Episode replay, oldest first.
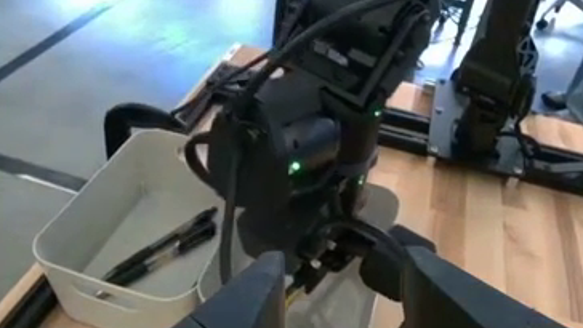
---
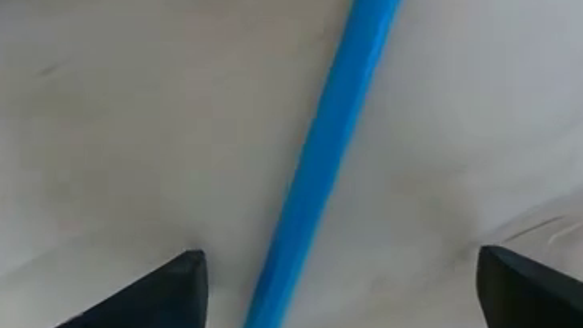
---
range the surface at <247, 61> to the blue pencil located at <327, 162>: 0.02 m
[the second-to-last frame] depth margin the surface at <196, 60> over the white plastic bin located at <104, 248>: 2.08 m
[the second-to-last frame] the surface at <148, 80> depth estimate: 2.39 m
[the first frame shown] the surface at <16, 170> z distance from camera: 1.83 m
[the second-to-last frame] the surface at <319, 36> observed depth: 0.32 m
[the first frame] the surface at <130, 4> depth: 3.02 m
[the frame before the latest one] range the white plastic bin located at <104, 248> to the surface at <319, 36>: 0.32 m
